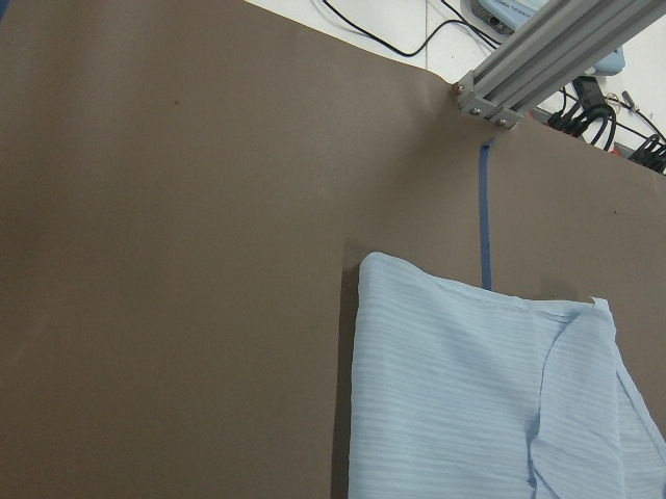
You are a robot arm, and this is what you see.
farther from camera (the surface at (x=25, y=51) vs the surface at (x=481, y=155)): surface at (x=481, y=155)
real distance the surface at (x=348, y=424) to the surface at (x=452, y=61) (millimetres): 521
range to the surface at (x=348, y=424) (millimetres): 329
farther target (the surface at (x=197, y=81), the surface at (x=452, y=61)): surface at (x=452, y=61)
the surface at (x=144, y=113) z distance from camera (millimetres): 333
